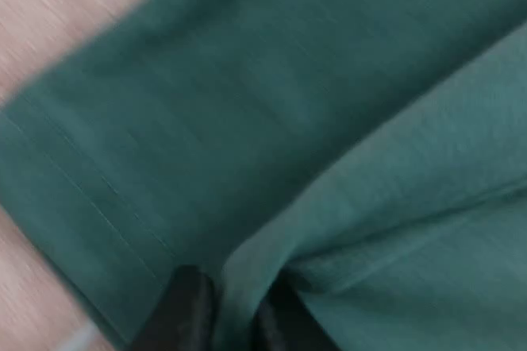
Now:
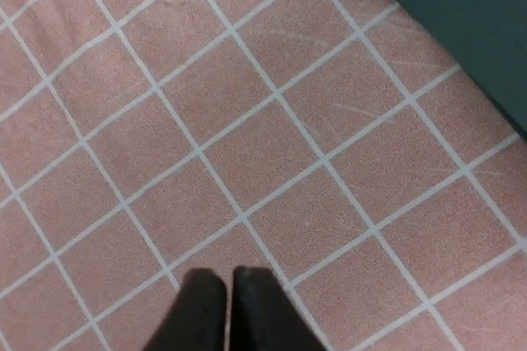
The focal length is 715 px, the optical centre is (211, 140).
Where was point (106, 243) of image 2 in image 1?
out of view
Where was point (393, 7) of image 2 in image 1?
out of view
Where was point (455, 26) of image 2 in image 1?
out of view
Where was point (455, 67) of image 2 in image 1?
out of view
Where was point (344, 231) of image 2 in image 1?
out of view
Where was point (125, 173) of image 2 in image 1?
out of view
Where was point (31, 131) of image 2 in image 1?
out of view
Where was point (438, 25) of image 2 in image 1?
out of view
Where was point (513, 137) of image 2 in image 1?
out of view
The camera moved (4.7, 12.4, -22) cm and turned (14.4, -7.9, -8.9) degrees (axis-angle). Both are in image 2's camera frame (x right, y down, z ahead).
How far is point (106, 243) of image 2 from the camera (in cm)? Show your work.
Match in image 1: out of view, so can't triangulate
Estimated depth: about 36.6 cm
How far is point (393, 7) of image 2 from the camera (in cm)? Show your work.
Match in image 1: out of view, so can't triangulate
Estimated depth: about 33.3 cm
